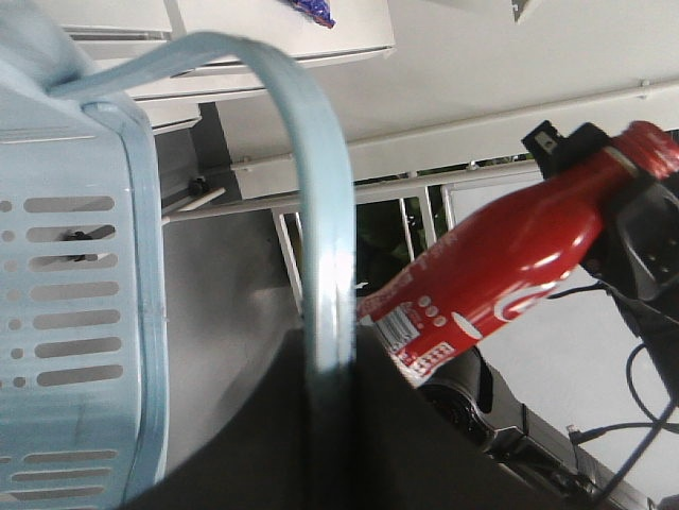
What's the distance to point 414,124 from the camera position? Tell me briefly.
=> 136.6 cm, roughly.
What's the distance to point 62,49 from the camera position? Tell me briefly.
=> Estimated at 17.3 cm.
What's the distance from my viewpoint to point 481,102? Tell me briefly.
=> Depth: 130.1 cm.
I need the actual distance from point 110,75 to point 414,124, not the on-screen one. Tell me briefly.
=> 125.1 cm
